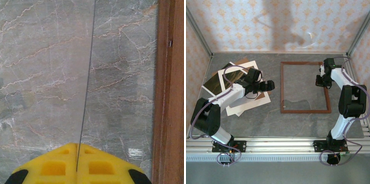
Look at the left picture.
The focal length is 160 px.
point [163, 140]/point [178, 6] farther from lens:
Point [163, 140].
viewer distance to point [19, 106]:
6.1 inches.
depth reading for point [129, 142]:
6.0 inches.
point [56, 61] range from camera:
5.5 inches.
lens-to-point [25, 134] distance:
6.3 inches.
